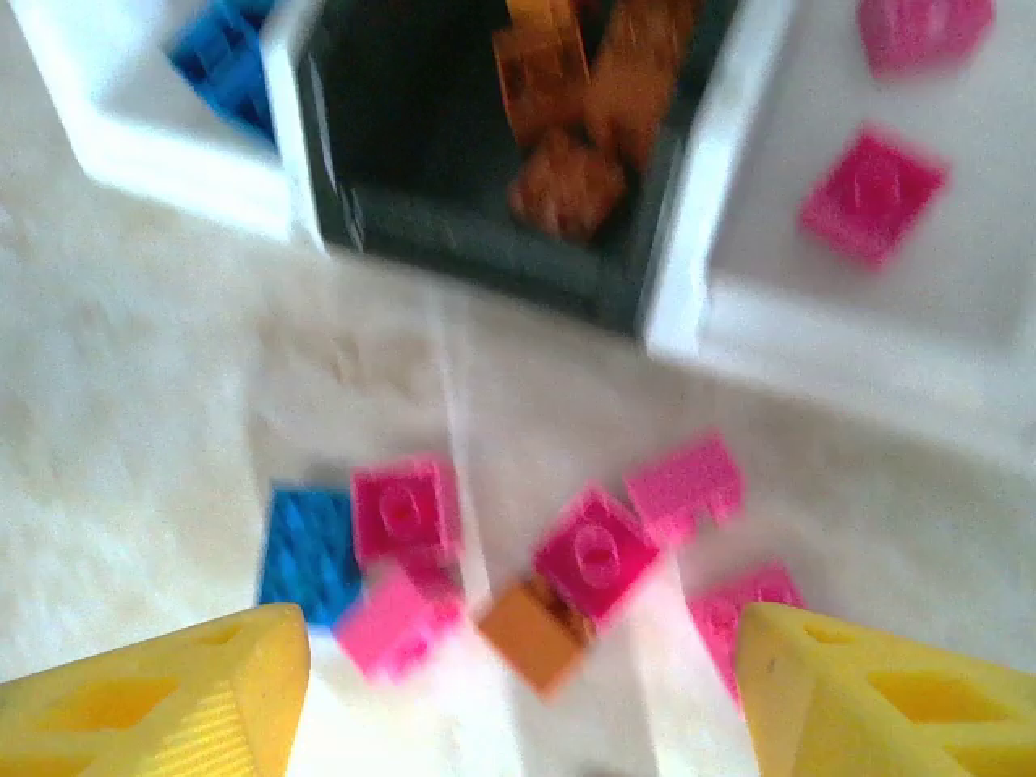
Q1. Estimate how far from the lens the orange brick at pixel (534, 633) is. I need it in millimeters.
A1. approximately 187 millimeters

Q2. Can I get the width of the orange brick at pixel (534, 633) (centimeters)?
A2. approximately 3.0 centimeters

